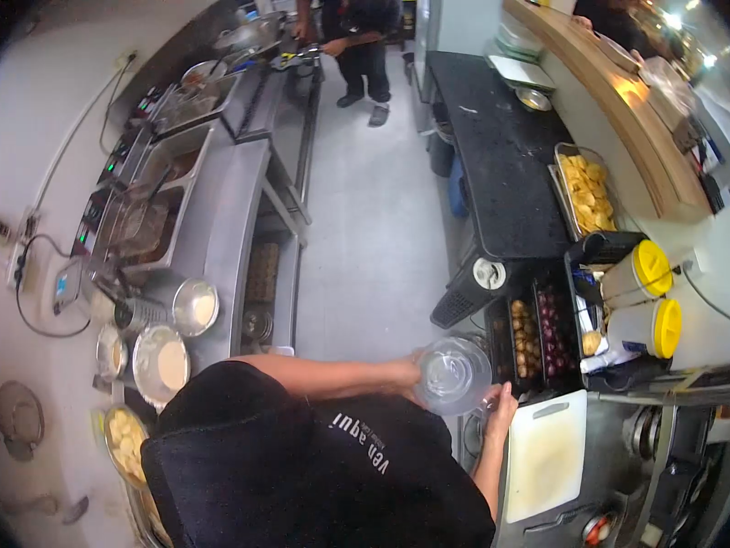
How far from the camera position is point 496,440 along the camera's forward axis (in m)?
0.378

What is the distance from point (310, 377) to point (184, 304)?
51.9cm

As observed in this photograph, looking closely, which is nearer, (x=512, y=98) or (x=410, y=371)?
(x=410, y=371)

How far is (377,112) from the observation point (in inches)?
74.61

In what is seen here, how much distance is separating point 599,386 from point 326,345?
1.231 metres

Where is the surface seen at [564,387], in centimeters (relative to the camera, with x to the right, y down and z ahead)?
(71.2, 39.5, 74.7)

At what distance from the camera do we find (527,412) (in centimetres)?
54.3

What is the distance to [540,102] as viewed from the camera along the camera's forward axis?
0.918m

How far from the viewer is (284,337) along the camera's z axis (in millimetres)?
1314

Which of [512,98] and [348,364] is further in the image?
[512,98]

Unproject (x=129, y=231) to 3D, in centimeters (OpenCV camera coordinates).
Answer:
(-76.4, -15.0, 66.2)

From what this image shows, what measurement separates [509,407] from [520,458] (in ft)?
0.919

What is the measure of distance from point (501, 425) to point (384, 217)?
4.603 ft

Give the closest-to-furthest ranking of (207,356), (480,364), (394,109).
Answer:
(480,364)
(207,356)
(394,109)

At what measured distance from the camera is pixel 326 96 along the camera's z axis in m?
2.016

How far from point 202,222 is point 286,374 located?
65.8cm

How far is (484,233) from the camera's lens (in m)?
0.770

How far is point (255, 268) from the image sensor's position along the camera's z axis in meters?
1.334

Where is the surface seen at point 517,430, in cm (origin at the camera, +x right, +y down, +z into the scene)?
(36.7, 37.0, 52.1)

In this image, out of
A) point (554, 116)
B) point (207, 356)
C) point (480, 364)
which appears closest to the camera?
point (480, 364)

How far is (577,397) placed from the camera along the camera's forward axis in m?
0.525

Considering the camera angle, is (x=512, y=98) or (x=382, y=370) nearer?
(x=382, y=370)

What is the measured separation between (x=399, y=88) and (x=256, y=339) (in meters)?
2.019
